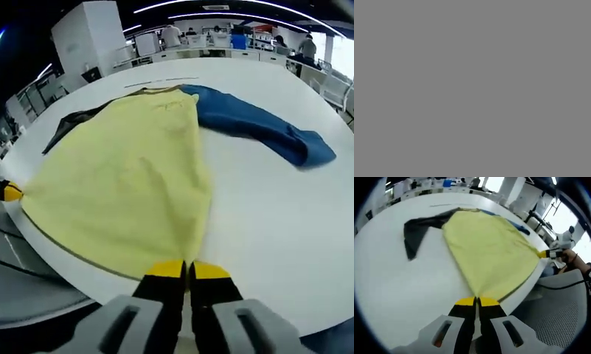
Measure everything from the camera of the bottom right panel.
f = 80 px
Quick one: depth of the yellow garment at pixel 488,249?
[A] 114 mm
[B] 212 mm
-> [B]
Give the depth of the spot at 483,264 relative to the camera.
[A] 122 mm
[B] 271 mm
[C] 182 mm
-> [C]
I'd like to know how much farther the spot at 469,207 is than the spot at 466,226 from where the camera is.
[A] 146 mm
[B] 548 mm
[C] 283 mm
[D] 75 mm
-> [A]
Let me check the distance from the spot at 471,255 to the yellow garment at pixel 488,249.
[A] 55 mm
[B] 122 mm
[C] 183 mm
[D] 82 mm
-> [A]
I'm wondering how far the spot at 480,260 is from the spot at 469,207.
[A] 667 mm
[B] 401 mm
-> [B]
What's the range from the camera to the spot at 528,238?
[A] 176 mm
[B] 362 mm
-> [B]
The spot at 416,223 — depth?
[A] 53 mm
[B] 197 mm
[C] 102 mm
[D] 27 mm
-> [B]
